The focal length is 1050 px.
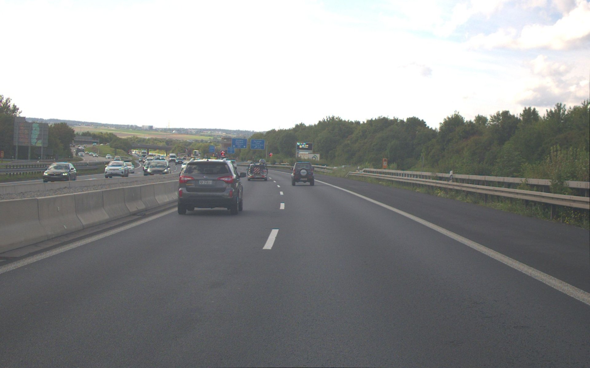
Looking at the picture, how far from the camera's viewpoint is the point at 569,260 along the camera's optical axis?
16931 mm

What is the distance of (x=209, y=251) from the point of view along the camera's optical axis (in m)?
18.4

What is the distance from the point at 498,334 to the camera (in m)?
9.54

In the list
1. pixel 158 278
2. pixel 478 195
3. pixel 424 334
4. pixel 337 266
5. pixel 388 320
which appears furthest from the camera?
pixel 478 195

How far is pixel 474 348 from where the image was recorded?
874cm

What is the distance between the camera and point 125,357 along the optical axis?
8362mm

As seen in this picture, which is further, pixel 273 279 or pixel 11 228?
pixel 11 228

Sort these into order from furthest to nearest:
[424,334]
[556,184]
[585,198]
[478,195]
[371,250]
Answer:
[478,195] → [556,184] → [585,198] → [371,250] → [424,334]

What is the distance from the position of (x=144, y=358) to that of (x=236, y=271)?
6575mm

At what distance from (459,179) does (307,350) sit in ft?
147

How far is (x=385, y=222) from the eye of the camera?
27540 mm

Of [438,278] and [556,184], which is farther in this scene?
[556,184]

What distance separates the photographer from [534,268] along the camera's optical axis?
15.7m

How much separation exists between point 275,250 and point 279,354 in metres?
10.0

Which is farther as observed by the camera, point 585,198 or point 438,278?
point 585,198

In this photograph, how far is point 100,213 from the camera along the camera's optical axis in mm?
26461

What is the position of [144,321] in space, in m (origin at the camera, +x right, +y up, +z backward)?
(-1.46, -1.38, -10.38)

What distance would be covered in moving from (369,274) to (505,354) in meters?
6.14

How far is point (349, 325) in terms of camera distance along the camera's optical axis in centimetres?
1012

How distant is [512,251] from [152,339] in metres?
10.5

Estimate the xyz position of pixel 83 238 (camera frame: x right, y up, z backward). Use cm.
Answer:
(-434, -120, -2179)

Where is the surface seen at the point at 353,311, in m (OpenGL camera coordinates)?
(0.64, -1.38, -11.12)

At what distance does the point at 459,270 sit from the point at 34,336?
758cm
